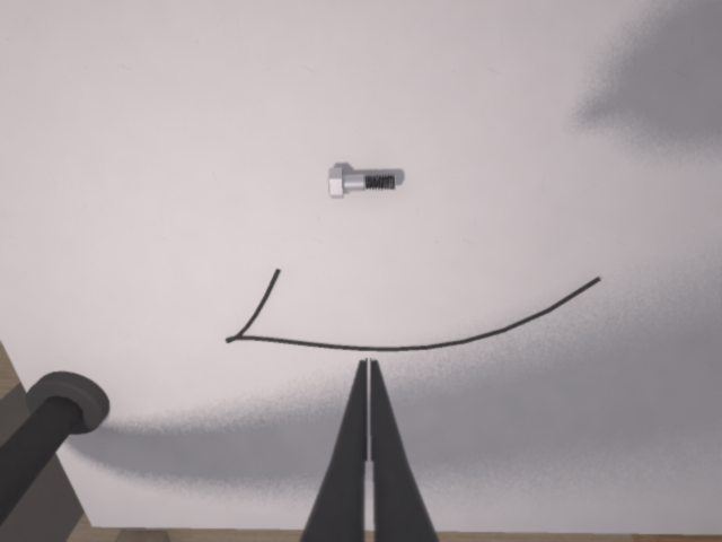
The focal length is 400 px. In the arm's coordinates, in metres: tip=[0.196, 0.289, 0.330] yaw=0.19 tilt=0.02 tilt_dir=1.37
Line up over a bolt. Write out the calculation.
Bolt: pixel (357, 182)
Going straight down, the gripper lands at: (365, 184)
Offset right in the image ≈ -0.008 m
Offset up in the image ≈ 0.004 m
Image right, in the arm's axes = (cos(yaw), sin(yaw)) = (cos(0.19), sin(0.19)) = (0.982, 0.189)
Image up, in the arm's axes = (-sin(yaw), cos(yaw)) = (-0.189, 0.982)
Move = offset right × image right + offset up × image up = -0.008 × (0.982, 0.189) + 0.004 × (-0.189, 0.982) = (-0.009, 0.002) m
New position = tip + move = (0.196, 0.289) + (-0.009, 0.002) = (0.187, 0.291) m
Distance to move = √((-0.009)² + 0.002²) = 0.009 m
Lined up to begin with (within 0.02 m)? 0.009 < 0.02, so yes
